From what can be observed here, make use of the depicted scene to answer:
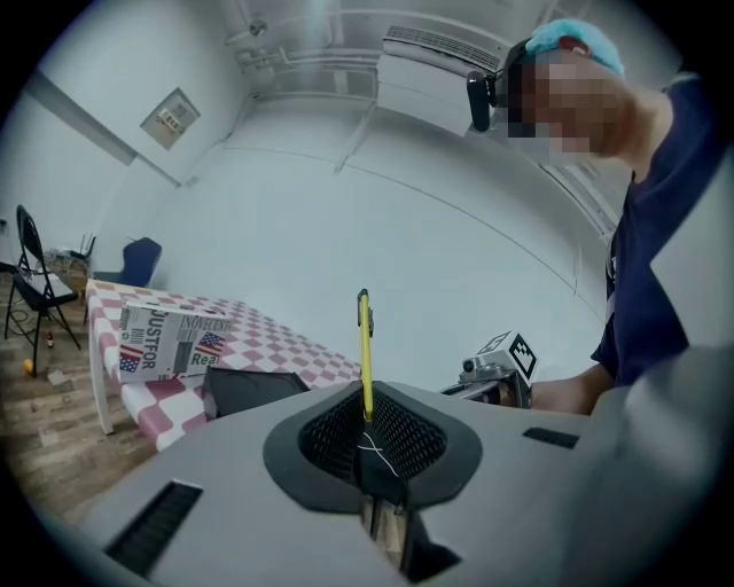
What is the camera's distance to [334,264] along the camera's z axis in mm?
1170

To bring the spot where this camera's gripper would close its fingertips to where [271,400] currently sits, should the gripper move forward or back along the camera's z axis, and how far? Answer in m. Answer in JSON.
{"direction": "forward", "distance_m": 0.206}

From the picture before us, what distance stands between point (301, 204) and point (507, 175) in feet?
6.250

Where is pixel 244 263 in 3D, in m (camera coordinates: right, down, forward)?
(-0.964, -0.243, 1.197)

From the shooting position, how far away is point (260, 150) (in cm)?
135.0

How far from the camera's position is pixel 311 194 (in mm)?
1247

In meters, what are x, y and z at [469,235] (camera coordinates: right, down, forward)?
(0.773, -0.436, 1.149)

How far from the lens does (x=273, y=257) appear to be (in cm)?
119.4

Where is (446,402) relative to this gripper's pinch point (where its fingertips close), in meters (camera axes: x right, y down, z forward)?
(0.028, -0.004, -0.044)

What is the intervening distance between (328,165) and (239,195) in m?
0.891

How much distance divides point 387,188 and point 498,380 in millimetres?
1403

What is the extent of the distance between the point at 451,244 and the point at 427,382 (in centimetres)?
97.8

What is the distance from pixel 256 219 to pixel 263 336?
3.383 ft

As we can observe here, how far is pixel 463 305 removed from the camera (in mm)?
1098

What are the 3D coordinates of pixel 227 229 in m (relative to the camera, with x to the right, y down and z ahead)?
(-1.229, -0.567, 1.239)

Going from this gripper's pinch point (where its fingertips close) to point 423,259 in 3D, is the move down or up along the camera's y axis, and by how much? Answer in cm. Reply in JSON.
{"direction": "up", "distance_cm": 28.8}

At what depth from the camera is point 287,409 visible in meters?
0.064

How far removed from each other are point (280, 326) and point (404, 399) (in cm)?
119.4

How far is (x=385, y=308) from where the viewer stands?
1.120 meters

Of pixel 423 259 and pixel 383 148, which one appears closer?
pixel 423 259

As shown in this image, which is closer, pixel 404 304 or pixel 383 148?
pixel 404 304

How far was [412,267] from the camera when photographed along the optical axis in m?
1.144

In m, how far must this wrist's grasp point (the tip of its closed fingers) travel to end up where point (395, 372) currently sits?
1.082

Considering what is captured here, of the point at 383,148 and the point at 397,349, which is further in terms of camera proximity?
the point at 383,148

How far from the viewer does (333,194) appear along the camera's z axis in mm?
1238
